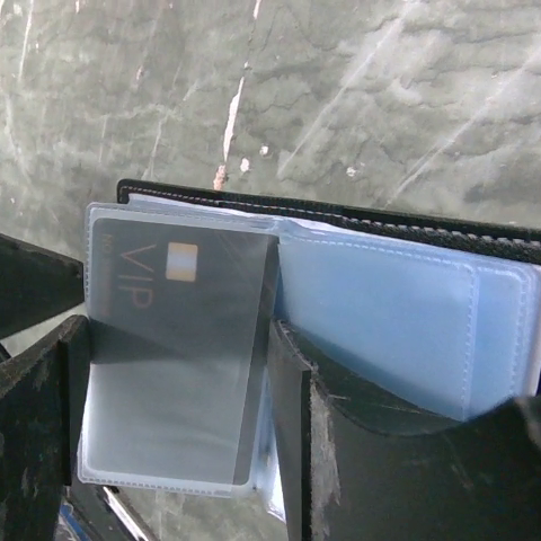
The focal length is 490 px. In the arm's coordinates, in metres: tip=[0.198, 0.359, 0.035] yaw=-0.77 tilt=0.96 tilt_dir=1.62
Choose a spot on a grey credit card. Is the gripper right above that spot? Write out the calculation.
Grey credit card: at (182, 273)
Where the gripper would land: (183, 329)
Error right in the picture: about -0.002 m
Error up in the picture: about 0.018 m
Picture right, in the arm's axes = (cos(yaw), sin(yaw)) = (cos(-0.77), sin(-0.77)) = (0.718, -0.696)
Picture up, in the arm's axes = (-sin(yaw), cos(yaw)) = (0.696, 0.718)
Move = error right * picture right + error up * picture up = -0.002 * (0.718, -0.696) + 0.018 * (0.696, 0.718) = (0.011, 0.014) m
New position = tip + move = (0.198, 0.359) + (0.011, 0.014) = (0.209, 0.373) m
Length of the move = sqrt(0.011^2 + 0.014^2) = 0.018 m
Lined up (within 0.02 m)? 0.018 < 0.02, so yes
